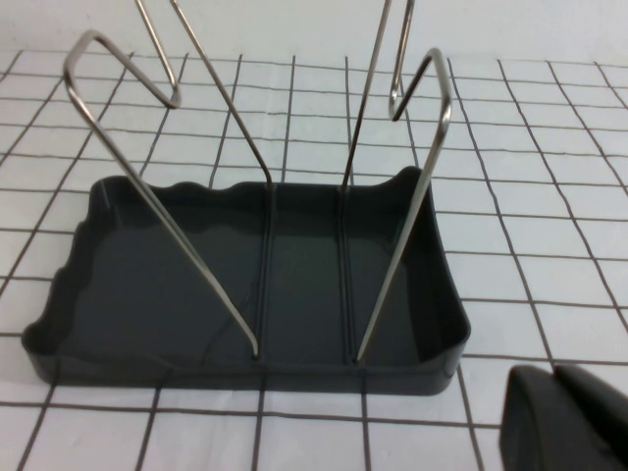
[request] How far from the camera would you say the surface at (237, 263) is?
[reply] ~42.3cm
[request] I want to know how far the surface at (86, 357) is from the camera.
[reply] ~34.7cm
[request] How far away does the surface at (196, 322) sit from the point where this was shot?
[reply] ~38.8cm
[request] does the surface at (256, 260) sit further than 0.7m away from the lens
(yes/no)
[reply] no
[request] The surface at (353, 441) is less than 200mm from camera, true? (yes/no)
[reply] no
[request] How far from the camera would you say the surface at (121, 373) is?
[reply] ~33.6cm
